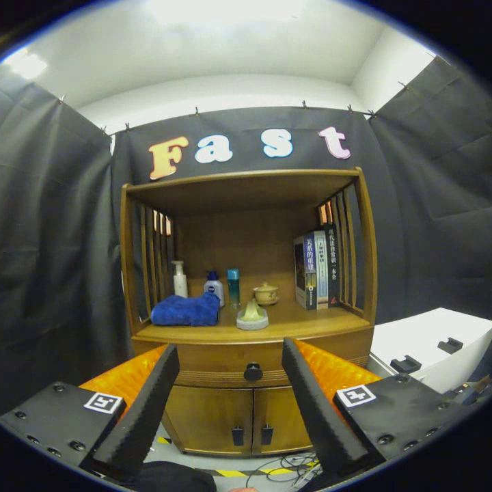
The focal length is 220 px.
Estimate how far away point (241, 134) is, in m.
1.483
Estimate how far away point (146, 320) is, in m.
0.554
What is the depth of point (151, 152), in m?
1.558
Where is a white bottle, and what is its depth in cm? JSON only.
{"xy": [181, 288], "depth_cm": 79.7}
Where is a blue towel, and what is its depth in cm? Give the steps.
Position in the image: (193, 311)
Edges: (152, 309), (219, 309)
Span in the image = 219 - 152 = 67 px
Real span ≈ 17.7 cm
Distance = focal length × real span / span in the image = 220 × 17.7 / 67 = 58.1 cm
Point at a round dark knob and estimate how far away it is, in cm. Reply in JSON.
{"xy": [253, 373], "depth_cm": 41.8}
